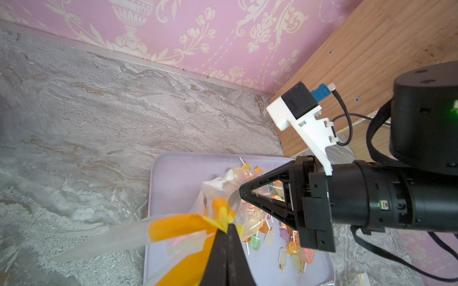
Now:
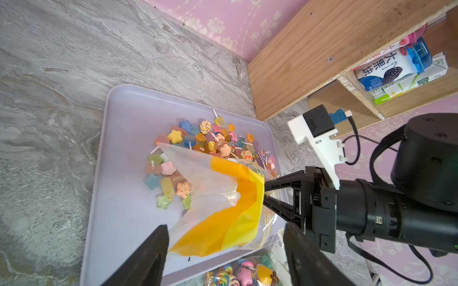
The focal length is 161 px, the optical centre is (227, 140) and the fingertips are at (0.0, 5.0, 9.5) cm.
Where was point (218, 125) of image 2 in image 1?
[245, 171]
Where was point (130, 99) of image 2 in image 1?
[168, 163]
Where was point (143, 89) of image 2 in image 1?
[178, 152]
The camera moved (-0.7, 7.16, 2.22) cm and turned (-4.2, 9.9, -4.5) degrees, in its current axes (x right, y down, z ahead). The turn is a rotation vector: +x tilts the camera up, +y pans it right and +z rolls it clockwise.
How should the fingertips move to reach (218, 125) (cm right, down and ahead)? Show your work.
In image 1: (245, 171)
Lens distortion: small, but non-square pixels can throw off triangulation
Depth ≈ 35.0 cm
Right of the camera ≈ -1.8 cm
Down from the camera ≈ -3.0 cm
From the fingertips = (right, down, depth) - fingertips = (-1.8, -3.0, 35.0) - (0.0, 5.0, 9.5) = (-1.8, -8.0, 25.5) cm
Between the fingers? no
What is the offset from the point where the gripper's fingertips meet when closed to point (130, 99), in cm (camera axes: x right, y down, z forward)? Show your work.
In image 1: (168, 163)
Lens distortion: small, but non-square pixels can throw off triangulation
Depth ≈ 25.9 cm
Right of the camera ≈ -15.6 cm
Down from the camera ≈ -6.2 cm
From the fingertips = (right, down, depth) - fingertips = (-15.6, -6.2, 25.9) - (0.0, 5.0, 9.5) = (-15.6, -11.2, 16.4) cm
Between the fingers? no
